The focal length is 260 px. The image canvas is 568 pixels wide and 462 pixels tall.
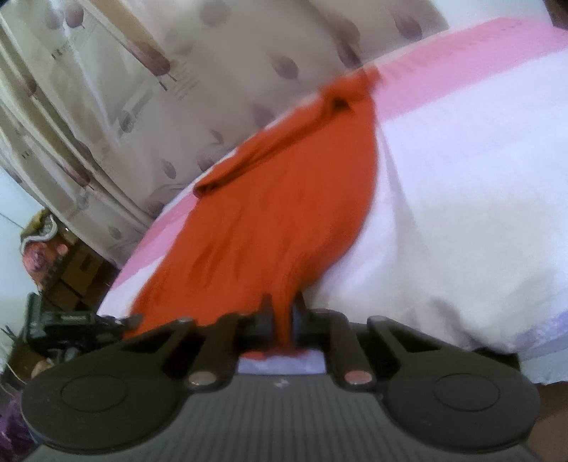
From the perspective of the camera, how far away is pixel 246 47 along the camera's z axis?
0.492m

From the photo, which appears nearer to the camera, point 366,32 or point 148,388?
point 148,388

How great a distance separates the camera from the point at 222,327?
3.35 inches

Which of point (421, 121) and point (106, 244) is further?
point (106, 244)

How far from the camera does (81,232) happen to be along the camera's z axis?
989 millimetres

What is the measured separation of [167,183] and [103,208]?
387 mm

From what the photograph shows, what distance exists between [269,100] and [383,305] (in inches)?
24.02

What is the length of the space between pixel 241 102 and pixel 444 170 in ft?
1.942

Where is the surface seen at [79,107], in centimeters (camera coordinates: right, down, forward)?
(-71.4, -48.2, 60.7)

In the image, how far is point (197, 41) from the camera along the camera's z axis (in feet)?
1.584

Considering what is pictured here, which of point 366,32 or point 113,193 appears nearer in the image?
point 366,32

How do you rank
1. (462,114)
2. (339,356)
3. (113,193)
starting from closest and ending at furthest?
(339,356) → (462,114) → (113,193)

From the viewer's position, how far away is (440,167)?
0.164 metres

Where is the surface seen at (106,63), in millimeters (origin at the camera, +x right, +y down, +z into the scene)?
(-544, -555, 512)

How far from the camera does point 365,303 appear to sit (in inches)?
5.78

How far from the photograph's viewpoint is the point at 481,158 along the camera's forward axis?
0.139 metres

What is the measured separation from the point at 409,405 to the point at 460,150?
185mm

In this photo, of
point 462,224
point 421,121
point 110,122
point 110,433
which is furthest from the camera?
point 110,122

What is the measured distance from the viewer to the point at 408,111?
9.56 inches

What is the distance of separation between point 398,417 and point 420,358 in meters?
0.023

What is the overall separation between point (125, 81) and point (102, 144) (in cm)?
25.5

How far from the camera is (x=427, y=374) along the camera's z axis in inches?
2.14

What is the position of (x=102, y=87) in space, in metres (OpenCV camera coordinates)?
(-0.581, -0.507, 0.570)
